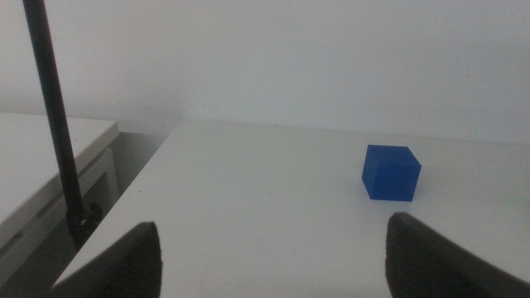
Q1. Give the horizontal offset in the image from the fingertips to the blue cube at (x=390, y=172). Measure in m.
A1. right by 0.145 metres

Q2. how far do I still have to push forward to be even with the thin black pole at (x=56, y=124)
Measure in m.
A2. 0.321 metres

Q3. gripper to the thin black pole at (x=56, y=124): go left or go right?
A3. left

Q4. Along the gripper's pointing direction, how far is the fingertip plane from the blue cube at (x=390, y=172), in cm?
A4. 30.4 centimetres

